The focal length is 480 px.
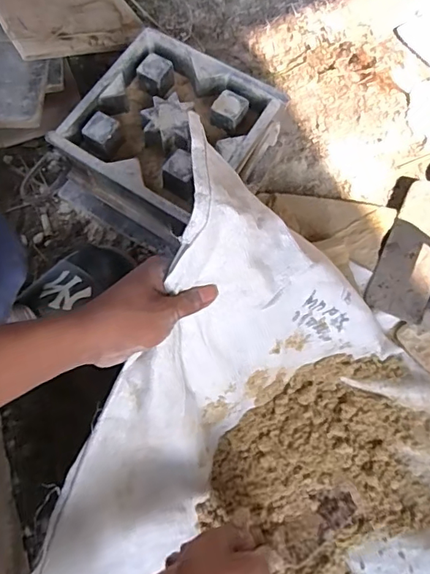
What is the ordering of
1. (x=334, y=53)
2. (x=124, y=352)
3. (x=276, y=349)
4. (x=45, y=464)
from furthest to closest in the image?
1. (x=334, y=53)
2. (x=45, y=464)
3. (x=276, y=349)
4. (x=124, y=352)

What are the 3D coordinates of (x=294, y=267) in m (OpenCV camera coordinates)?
(0.077, -0.028, 0.498)

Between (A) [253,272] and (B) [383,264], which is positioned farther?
(B) [383,264]

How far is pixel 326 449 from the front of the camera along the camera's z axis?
0.623m

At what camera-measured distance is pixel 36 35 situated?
623 mm

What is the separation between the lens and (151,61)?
609 millimetres

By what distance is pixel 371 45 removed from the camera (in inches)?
30.26

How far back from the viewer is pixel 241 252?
0.431 metres

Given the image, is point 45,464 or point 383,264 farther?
point 383,264

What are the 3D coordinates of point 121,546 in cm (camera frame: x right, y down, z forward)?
(-10.0, 24.7, 55.5)

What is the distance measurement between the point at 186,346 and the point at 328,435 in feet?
0.776

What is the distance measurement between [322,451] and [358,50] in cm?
60.5

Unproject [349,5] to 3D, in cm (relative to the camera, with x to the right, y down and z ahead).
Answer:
(25.1, -52.6, 81.2)

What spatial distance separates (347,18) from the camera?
80.1 centimetres

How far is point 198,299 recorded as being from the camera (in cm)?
44.0

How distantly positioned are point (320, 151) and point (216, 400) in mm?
413

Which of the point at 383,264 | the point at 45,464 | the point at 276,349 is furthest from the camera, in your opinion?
the point at 383,264

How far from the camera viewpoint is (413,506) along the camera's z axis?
645mm

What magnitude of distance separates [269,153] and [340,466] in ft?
1.360

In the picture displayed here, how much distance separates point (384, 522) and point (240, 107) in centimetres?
51.2

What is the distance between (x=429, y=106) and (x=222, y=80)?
0.372m

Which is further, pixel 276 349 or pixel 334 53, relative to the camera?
pixel 334 53

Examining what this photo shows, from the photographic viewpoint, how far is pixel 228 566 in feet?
1.594
